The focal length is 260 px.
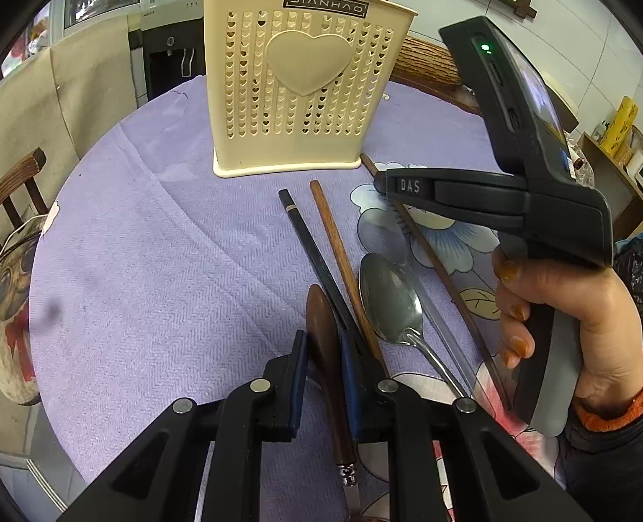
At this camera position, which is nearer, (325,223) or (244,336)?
(244,336)

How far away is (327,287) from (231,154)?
128 millimetres

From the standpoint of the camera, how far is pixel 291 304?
139 millimetres

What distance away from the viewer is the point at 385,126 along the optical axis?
0.987 feet

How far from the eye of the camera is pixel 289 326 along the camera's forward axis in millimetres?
132

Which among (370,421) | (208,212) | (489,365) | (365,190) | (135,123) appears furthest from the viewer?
(135,123)

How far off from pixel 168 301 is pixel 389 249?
0.478ft

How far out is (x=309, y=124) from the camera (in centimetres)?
17.7

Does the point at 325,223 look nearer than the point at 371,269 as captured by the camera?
No

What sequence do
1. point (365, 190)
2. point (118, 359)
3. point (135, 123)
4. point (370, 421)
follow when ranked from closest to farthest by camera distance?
point (370, 421) → point (118, 359) → point (365, 190) → point (135, 123)

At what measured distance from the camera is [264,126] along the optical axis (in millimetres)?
169

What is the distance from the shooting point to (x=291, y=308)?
13.8 cm

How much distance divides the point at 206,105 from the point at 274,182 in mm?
200

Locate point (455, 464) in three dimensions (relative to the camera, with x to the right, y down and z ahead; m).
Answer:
(0.037, 0.056, 0.047)

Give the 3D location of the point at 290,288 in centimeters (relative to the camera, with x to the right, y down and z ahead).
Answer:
(-1.8, 1.5, 14.4)

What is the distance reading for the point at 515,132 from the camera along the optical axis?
2.57 inches

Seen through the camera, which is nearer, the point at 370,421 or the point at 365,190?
the point at 370,421

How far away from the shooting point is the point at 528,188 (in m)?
0.065

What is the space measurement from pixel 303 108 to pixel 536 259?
0.567 ft

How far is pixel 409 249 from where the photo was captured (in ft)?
0.584

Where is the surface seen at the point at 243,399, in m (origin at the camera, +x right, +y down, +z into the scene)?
(-0.024, 0.042, 0.068)

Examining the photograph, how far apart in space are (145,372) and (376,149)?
27.8 centimetres

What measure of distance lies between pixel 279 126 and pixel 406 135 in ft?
0.657
